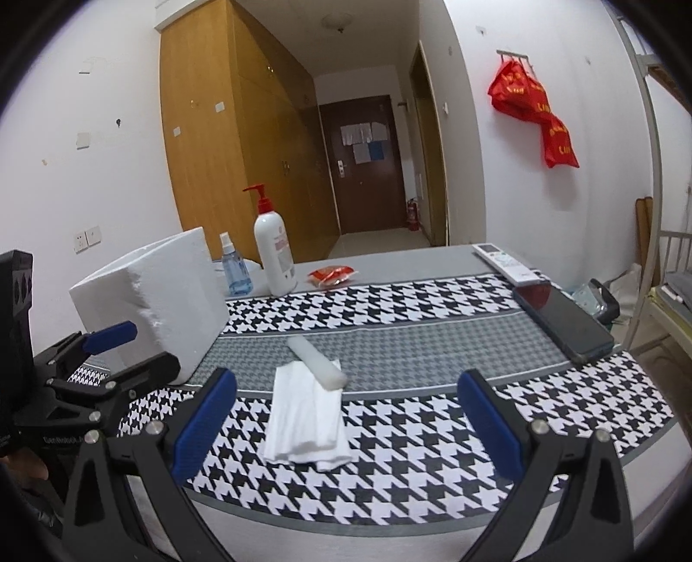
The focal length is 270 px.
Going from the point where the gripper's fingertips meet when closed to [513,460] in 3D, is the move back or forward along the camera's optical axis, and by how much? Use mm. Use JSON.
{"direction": "back", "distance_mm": 73}

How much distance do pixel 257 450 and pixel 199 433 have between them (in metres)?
0.147

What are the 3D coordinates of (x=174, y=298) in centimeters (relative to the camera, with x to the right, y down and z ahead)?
(-21.2, 0.6, 27.7)

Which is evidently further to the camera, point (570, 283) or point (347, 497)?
point (570, 283)

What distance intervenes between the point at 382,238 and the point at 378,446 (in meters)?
3.465

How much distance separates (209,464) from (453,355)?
260 mm

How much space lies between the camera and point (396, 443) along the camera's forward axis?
0.180 m

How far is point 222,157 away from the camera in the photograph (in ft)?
4.255

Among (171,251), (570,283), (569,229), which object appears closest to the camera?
(171,251)

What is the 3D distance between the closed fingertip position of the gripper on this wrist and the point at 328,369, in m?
0.133

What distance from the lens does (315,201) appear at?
2768 mm

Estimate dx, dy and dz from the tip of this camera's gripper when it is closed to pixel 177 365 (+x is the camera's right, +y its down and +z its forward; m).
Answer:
(-0.103, 0.006, 0.003)

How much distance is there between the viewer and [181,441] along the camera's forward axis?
0.197 feet

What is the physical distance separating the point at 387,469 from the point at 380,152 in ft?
12.869

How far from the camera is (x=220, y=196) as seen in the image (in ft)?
4.635

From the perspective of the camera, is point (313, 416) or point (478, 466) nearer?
point (478, 466)

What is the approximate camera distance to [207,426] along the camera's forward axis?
7.8 cm

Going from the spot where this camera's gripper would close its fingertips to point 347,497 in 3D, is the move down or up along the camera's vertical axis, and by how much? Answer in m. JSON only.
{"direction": "down", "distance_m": 0.104}

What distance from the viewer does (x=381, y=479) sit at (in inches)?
6.03

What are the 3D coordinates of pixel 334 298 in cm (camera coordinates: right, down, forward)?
(-2.0, 0.7, 42.5)

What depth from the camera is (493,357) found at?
239 mm

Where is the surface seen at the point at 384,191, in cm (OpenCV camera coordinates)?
(55.7, -150.8, 365.7)

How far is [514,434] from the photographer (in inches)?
2.41

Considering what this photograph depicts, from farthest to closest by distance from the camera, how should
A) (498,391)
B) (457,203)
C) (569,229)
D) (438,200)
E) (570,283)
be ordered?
(438,200) → (457,203) → (570,283) → (569,229) → (498,391)

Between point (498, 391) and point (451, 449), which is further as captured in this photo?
point (498, 391)

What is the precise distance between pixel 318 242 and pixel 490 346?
2.639 meters

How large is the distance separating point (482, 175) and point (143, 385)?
1.436 meters
